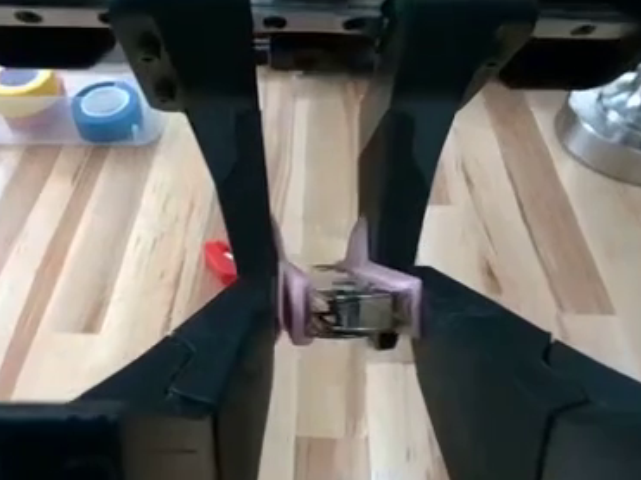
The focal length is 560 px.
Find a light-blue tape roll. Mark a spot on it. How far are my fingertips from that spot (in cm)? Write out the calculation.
Where the fingertips would meet: at (344, 303), depth ~ 11.0 cm
Light-blue tape roll: at (106, 102), depth ~ 50.8 cm
Ahead = object depth - fingertip depth = 50.8 - 11.0 = 39.8 cm
Right of the fingertips ~ -17.9 cm
Down from the fingertips ~ -11.2 cm
Distance = sqrt(ahead**2 + right**2 + down**2) = sqrt(39.8**2 + (-17.9)**2 + (-11.2)**2) = 45.1 cm
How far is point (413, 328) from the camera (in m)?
0.101
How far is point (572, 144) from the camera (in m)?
0.509
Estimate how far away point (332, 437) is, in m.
0.332
